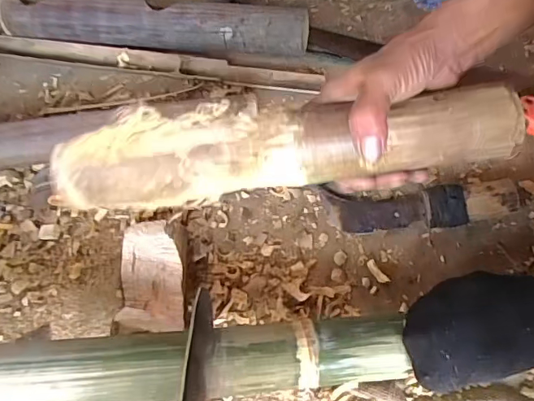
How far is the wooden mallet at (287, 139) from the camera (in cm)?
35.5
